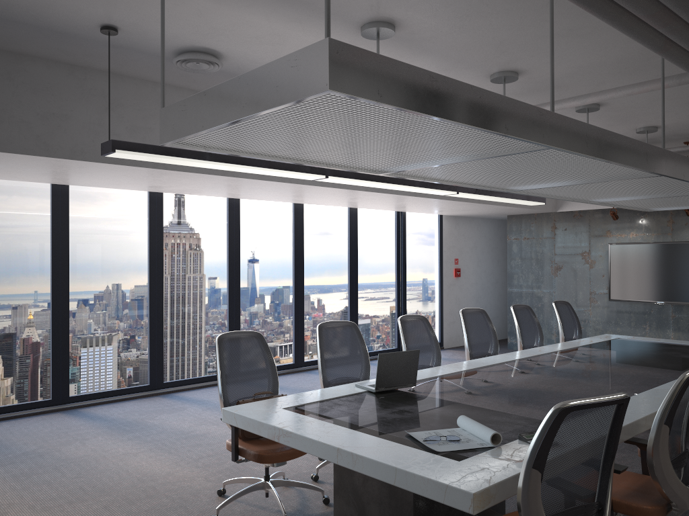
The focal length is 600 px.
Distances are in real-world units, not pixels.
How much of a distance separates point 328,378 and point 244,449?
3.75 ft

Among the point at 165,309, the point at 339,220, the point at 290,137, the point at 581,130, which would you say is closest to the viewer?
the point at 290,137

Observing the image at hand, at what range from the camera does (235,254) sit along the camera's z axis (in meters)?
8.36

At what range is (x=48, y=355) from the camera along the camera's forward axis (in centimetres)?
672

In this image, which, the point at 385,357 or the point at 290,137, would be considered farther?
the point at 385,357

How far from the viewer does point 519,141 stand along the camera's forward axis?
3.21 m

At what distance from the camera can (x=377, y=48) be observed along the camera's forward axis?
4277 millimetres

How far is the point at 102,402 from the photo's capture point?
703 cm

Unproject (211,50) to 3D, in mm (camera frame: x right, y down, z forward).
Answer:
(-1050, -1646, 4717)

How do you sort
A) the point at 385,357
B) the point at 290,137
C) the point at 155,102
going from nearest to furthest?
the point at 290,137
the point at 385,357
the point at 155,102

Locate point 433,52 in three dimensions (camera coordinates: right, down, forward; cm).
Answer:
(71, -165, 478)

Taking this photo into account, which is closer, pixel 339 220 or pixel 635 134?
pixel 635 134

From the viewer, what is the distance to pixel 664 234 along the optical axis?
9276mm

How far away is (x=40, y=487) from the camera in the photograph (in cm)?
443

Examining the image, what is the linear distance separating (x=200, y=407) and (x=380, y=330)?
4.19 meters

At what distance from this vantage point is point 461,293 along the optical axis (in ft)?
38.6

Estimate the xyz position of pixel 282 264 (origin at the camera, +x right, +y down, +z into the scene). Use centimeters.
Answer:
(-93, 10, 894)

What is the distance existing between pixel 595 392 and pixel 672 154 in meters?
1.87

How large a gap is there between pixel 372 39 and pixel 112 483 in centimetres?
385

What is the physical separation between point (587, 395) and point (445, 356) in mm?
6425

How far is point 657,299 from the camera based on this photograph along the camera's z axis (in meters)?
9.22

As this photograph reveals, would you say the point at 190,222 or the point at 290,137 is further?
the point at 190,222

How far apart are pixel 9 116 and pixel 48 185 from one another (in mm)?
2152
